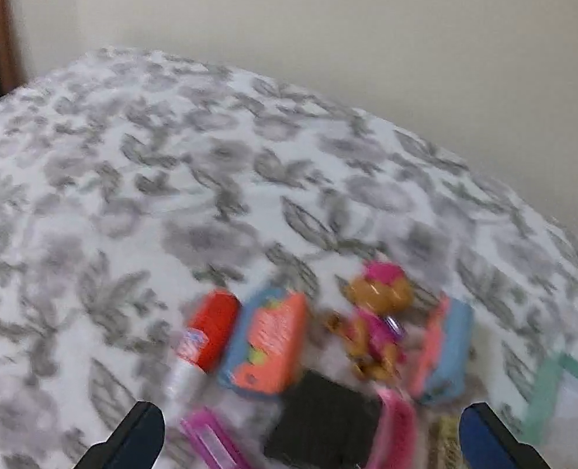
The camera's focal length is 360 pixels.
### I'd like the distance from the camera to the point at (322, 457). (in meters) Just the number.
0.151

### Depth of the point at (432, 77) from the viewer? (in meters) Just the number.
0.383

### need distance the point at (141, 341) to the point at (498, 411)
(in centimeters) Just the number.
24.9

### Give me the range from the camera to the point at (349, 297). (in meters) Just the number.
0.243

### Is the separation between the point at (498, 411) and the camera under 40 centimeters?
yep

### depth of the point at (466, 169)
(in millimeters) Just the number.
382

